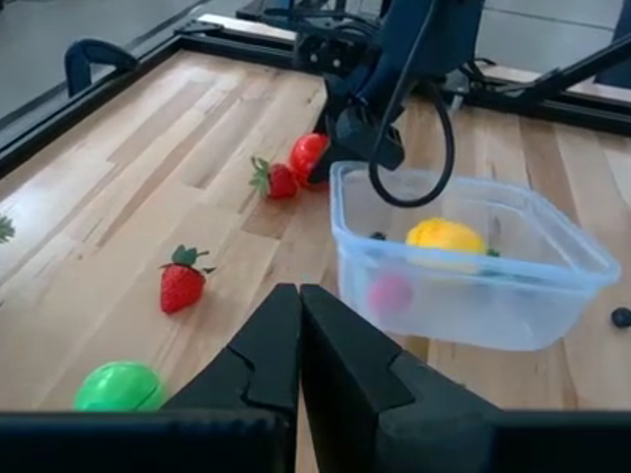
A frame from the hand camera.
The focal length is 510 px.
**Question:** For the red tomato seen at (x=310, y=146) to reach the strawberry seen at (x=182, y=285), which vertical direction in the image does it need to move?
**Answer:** down

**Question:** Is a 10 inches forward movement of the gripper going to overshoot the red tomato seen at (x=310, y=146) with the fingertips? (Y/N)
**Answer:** N

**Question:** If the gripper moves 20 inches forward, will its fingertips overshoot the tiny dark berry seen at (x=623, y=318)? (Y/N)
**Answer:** Y

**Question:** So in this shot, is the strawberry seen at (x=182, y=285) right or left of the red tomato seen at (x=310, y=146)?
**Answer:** left

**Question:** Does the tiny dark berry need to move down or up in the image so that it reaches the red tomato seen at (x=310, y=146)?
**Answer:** up

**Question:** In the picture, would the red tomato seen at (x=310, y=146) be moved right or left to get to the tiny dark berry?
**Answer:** right

